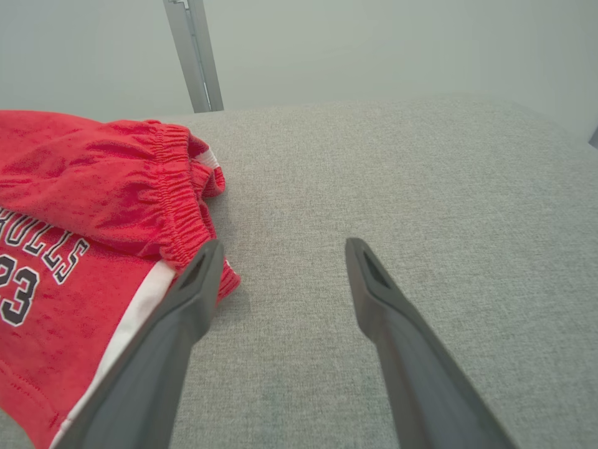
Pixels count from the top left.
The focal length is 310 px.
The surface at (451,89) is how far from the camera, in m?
Around 0.705 m
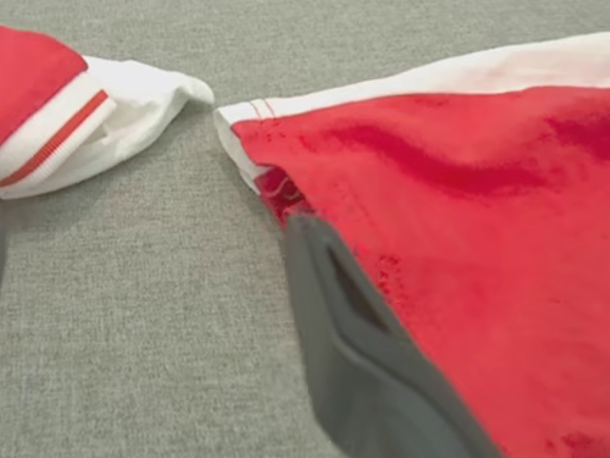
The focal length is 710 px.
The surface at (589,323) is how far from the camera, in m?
Around 0.208 m
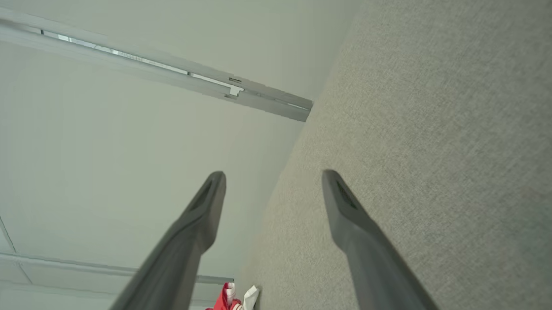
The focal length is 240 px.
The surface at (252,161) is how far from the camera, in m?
Around 0.772 m
